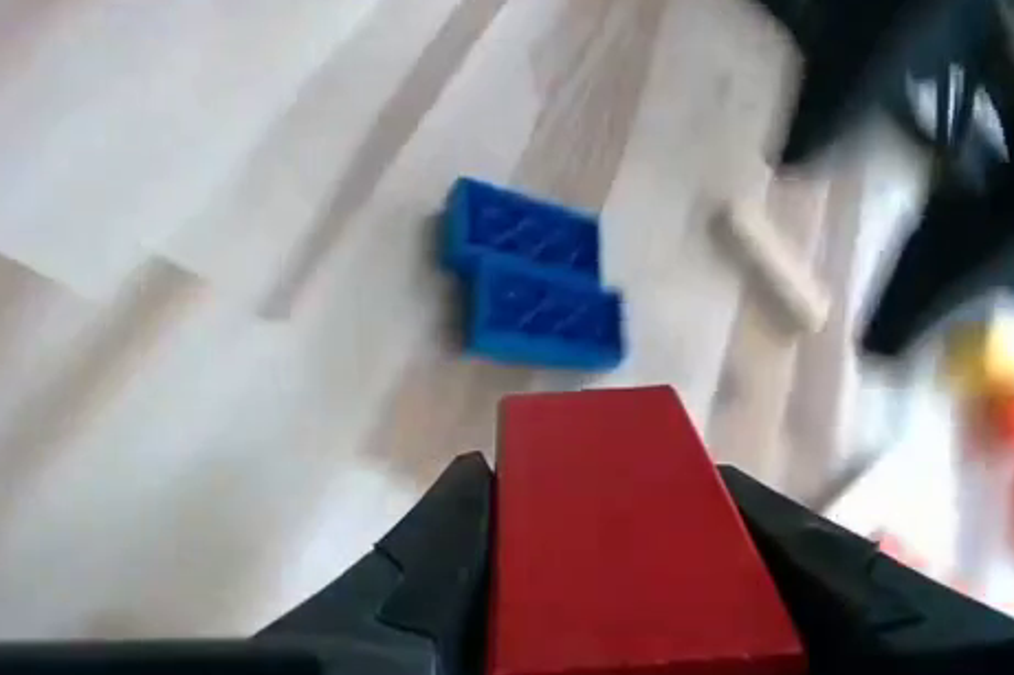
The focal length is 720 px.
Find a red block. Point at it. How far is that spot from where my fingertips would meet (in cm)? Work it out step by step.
Where the fingertips would meet: at (610, 486), depth ≈ 10.9 cm
Red block: at (627, 541), depth ≈ 8.0 cm
Ahead = object depth − fingertip depth = 8.0 − 10.9 = -2.9 cm
Right of the fingertips ≈ -0.1 cm
Down from the fingertips ≈ 0.1 cm
Straight-line distance = √(ahead² + right² + down²) = √((-2.9)² + (-0.1)² + 0.1²) = 2.9 cm
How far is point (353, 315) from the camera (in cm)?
25.9
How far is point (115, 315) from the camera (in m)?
0.219
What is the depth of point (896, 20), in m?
0.142
